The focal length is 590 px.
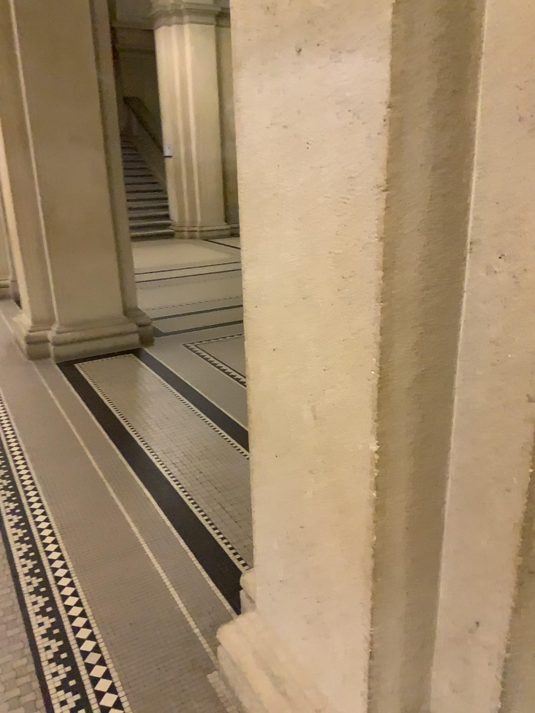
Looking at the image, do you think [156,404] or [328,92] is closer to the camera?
[328,92]

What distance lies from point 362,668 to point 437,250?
89 cm

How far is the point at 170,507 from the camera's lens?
2787 mm

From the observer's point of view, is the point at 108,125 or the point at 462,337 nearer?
the point at 462,337

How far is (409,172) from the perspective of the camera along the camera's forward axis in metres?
0.96

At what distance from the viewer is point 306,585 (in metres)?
1.42

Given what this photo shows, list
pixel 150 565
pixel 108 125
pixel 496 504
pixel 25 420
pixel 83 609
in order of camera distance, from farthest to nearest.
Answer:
pixel 108 125 → pixel 25 420 → pixel 150 565 → pixel 83 609 → pixel 496 504

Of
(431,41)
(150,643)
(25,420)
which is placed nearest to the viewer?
(431,41)

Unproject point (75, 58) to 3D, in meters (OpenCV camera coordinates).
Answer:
(-1.43, -2.17, 4.43)

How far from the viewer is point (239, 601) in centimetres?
216

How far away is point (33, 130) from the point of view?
4422 mm

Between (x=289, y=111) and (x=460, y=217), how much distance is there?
0.38 meters

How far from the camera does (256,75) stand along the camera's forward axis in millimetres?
1216

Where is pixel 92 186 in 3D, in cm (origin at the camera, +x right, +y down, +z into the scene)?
(-140, -130, 474)

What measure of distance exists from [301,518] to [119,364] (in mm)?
3539

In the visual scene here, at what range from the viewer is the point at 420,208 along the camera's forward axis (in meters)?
0.99

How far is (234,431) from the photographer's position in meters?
3.58

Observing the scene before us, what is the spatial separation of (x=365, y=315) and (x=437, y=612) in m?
0.72

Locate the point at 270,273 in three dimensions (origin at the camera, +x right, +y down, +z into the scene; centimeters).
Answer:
(1, -17, 132)

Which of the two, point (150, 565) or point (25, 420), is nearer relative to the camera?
point (150, 565)

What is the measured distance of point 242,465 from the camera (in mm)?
3178

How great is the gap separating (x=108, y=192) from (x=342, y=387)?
164 inches

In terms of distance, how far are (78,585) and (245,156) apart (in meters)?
1.78
